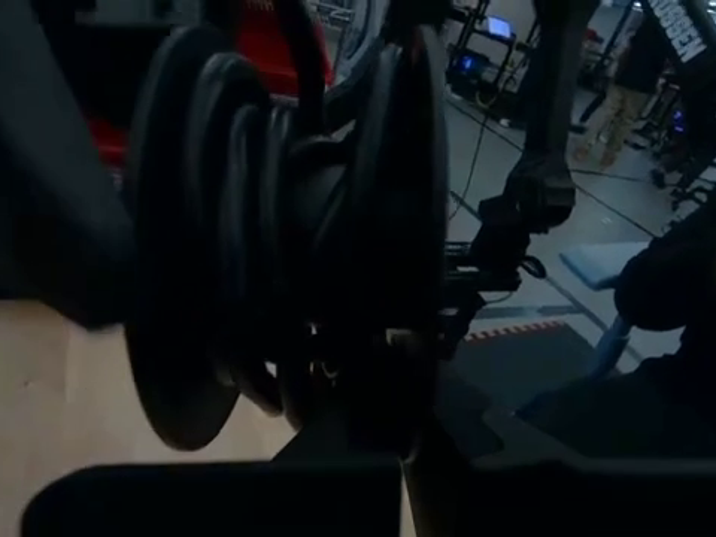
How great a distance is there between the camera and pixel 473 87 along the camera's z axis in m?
4.827

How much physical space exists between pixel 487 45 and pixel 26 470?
17.314 ft

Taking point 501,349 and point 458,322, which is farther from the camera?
point 501,349

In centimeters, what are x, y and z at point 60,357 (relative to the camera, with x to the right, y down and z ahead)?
(-22.0, 6.6, 35.1)

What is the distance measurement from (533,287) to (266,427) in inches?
83.50

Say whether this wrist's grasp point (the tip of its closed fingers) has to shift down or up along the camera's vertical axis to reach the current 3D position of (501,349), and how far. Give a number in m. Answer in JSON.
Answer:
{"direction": "down", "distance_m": 0.281}

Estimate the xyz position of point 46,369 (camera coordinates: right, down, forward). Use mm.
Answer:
(-223, 72, 340)

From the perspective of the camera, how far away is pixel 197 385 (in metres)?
0.100

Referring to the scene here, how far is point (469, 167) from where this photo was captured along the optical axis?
327.8cm

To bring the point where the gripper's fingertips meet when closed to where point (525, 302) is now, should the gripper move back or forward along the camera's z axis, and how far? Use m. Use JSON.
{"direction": "forward", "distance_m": 2.025}

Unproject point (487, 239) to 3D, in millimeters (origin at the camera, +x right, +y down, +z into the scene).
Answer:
(163, -37, 614)

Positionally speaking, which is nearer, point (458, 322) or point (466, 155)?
point (458, 322)

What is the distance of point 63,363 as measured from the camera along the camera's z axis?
34.8cm

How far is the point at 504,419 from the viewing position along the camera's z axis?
67 millimetres

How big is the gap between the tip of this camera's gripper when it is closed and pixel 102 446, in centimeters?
27.8

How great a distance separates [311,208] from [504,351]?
1804mm

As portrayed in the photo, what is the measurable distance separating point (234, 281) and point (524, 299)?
2203 millimetres

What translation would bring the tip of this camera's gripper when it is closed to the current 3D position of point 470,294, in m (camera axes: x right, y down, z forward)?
(0.131, 0.013, 0.496)

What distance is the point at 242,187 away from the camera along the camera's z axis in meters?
0.095

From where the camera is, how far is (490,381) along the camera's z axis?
1618 mm

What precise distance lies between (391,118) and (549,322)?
2134mm

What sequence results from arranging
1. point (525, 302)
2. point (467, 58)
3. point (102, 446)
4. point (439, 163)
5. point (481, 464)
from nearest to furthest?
point (481, 464)
point (439, 163)
point (102, 446)
point (525, 302)
point (467, 58)

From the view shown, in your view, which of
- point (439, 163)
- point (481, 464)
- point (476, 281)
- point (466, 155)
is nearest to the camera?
point (481, 464)

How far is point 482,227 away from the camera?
616 mm

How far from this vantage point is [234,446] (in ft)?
1.099

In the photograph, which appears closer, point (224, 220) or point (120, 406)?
point (224, 220)

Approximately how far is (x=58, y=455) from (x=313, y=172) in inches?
11.64
